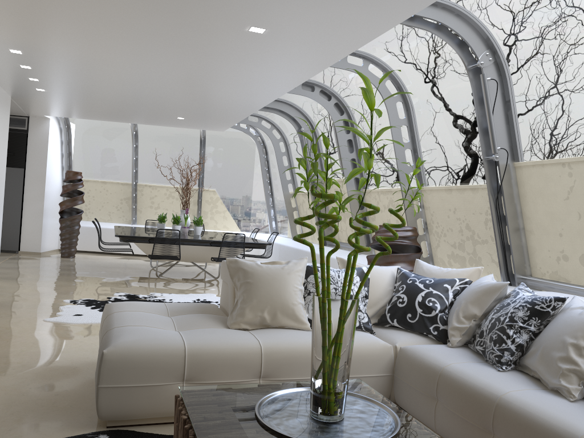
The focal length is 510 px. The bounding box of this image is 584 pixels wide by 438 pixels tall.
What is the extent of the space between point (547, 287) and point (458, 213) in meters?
1.37

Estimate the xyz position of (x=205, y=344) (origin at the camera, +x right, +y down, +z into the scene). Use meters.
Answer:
(-0.51, 0.74, 3.00)

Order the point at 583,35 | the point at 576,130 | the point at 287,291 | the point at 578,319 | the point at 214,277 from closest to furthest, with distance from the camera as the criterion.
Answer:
1. the point at 578,319
2. the point at 287,291
3. the point at 583,35
4. the point at 576,130
5. the point at 214,277

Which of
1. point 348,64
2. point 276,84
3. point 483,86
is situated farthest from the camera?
point 276,84

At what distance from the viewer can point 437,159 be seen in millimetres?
6015

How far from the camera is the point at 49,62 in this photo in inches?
244

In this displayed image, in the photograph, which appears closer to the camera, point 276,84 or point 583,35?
point 583,35

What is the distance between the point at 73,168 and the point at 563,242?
10.7m

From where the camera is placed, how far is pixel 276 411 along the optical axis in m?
2.18

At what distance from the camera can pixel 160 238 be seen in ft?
24.5

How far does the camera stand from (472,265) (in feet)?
18.8

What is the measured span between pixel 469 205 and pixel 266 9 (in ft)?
9.95

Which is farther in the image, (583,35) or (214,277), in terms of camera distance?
(214,277)

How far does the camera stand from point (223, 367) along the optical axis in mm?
2964

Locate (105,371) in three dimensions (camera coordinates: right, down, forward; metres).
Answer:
(-1.02, 0.83, 2.75)

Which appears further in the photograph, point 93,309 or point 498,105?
point 93,309

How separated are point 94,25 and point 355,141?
4176 millimetres

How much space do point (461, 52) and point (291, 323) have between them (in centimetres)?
303

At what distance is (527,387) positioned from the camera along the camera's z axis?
2594mm

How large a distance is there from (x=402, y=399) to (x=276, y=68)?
3.88 meters

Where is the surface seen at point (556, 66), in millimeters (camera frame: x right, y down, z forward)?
(2213, -1277, 4234)

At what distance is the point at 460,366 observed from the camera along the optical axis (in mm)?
2906

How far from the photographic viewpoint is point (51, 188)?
11035mm
